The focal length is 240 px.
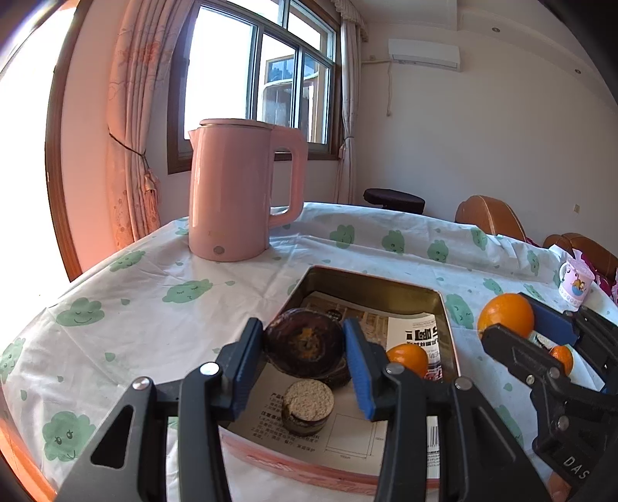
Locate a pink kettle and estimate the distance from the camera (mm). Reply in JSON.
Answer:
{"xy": [240, 193], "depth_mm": 326}

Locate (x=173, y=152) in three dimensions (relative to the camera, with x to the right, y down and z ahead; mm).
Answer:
(-569, -492, 845)

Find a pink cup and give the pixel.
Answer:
(576, 280)

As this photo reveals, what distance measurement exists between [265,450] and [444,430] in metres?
0.08

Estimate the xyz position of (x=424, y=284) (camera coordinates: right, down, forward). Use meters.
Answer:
(0.182, 0.031, 0.318)

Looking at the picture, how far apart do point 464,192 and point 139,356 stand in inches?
107.21

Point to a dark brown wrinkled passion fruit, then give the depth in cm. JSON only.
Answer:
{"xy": [303, 346], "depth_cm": 10.9}

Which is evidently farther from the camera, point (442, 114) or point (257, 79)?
point (442, 114)

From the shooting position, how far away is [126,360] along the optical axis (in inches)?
6.41

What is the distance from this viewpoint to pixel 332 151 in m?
2.18

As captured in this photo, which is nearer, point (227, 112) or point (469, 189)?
point (227, 112)

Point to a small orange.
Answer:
[562, 357]

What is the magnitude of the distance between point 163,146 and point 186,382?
1.06m

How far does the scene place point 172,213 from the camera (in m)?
0.96

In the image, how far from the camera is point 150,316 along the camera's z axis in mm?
223

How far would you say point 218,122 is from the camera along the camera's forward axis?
10.61 inches

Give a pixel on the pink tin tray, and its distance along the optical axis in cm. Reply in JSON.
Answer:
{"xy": [371, 284], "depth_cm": 25.2}

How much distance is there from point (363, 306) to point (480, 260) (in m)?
0.31

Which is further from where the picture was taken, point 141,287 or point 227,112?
point 227,112

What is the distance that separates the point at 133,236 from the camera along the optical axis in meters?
0.71

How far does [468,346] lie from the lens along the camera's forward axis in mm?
206

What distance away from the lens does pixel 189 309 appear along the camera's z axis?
24.6cm
